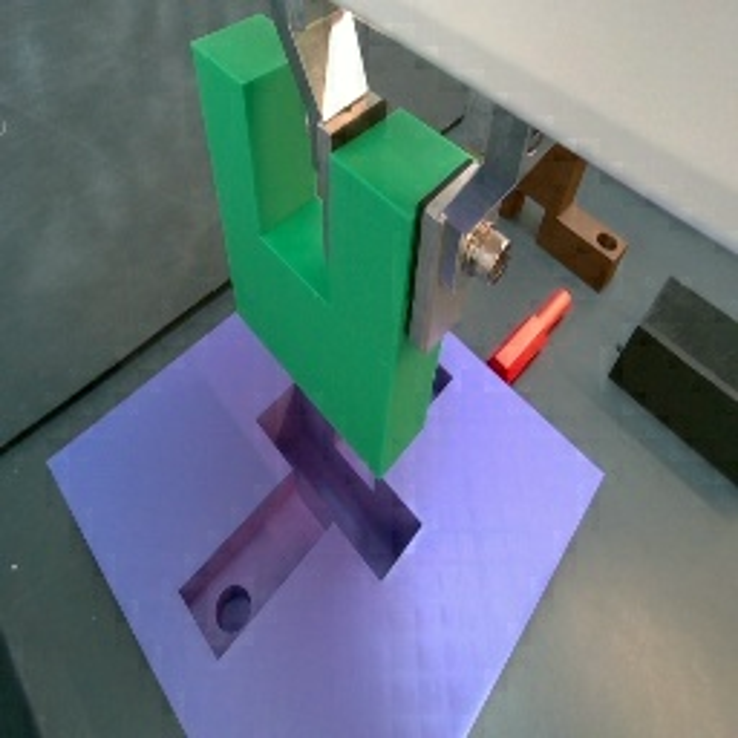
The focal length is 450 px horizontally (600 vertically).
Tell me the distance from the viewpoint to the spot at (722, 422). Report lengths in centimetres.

Looks like 32.2cm.

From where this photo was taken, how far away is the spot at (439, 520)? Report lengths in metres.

Its depth is about 0.249m.

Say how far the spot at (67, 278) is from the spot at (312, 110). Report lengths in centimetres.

My estimate is 28.2cm.

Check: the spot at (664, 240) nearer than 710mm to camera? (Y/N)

Y

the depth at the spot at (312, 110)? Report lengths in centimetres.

Somewhere near 12.7cm.

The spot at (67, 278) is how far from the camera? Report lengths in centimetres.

Looks like 32.6cm.

